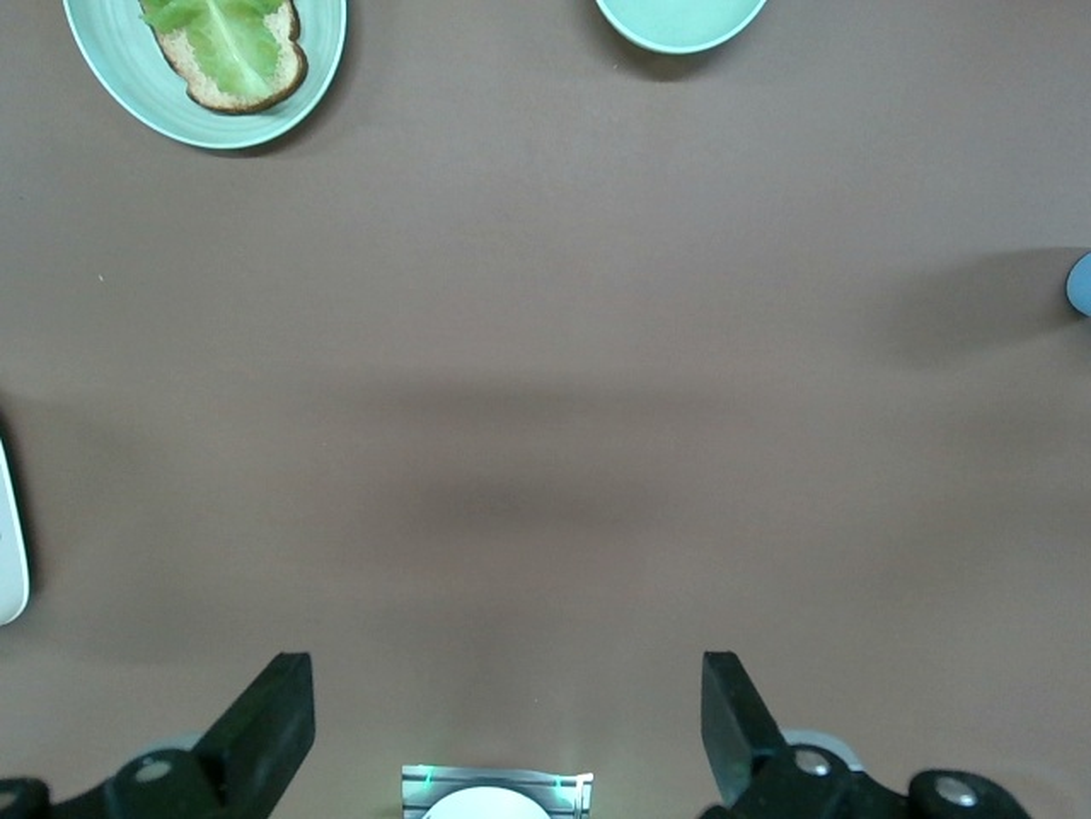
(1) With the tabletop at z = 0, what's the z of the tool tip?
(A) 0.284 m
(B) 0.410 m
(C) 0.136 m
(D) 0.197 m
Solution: B
